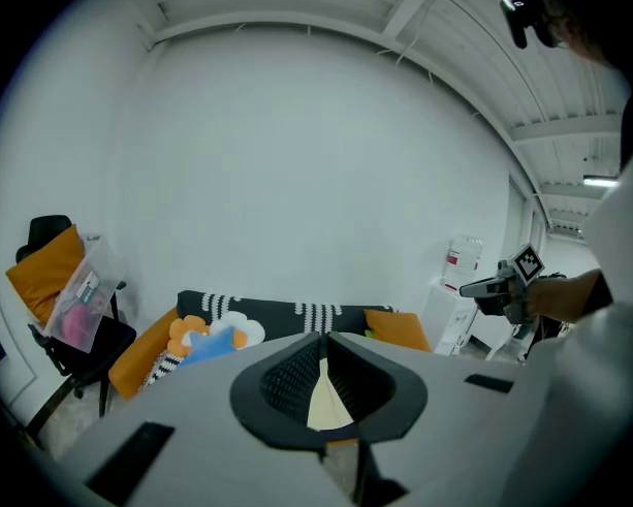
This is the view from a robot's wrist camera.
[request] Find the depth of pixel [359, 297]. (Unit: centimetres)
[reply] 107.9 centimetres.
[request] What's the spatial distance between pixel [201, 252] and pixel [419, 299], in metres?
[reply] 1.708 metres.
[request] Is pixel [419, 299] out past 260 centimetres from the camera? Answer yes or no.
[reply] No.
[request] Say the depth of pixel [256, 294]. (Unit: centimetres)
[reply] 96.9 centimetres.
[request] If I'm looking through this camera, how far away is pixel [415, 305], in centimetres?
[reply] 118.4 centimetres.
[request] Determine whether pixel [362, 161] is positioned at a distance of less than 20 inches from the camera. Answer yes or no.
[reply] No.
